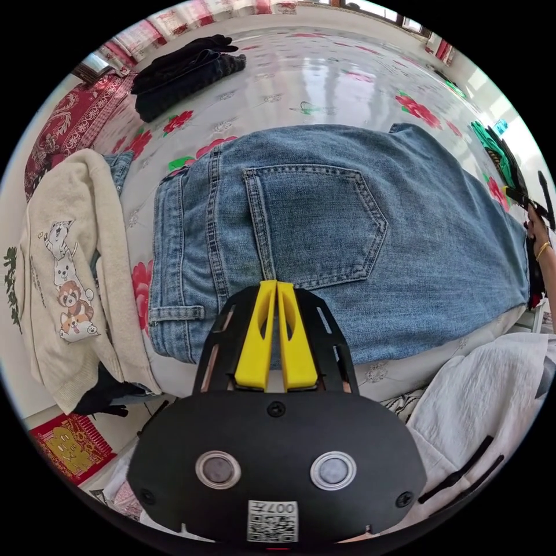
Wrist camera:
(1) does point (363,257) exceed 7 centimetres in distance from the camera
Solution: yes
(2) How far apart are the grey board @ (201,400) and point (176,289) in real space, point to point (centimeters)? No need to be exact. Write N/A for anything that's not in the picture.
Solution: N/A
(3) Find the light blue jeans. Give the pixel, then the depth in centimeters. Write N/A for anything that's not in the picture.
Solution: (347,231), 15 centimetres
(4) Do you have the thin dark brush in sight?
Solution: no
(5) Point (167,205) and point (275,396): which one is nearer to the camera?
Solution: point (275,396)
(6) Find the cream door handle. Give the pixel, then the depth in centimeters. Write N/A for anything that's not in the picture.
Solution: N/A
